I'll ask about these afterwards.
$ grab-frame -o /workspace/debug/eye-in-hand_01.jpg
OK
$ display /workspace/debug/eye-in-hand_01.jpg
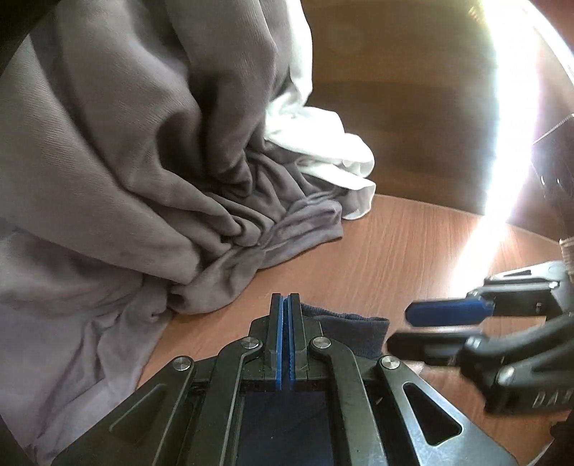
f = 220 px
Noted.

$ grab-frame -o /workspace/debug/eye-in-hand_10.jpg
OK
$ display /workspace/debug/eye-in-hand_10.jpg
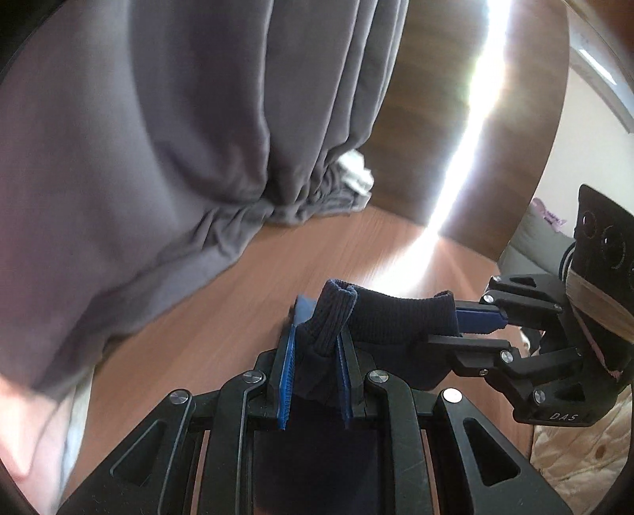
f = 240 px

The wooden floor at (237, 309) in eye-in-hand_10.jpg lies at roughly 315 mm from the camera.
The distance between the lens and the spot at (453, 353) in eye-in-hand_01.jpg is 75 mm.
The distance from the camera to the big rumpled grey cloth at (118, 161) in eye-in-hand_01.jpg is 87 mm.
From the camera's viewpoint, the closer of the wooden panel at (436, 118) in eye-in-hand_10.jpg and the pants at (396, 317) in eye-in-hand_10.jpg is the pants.
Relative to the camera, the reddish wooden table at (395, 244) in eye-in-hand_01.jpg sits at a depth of 253 mm.
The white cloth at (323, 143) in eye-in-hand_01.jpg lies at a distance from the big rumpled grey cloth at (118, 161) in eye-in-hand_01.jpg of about 210 mm.
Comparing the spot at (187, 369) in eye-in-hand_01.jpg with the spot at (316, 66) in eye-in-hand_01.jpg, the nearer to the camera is the spot at (187, 369) in eye-in-hand_01.jpg.
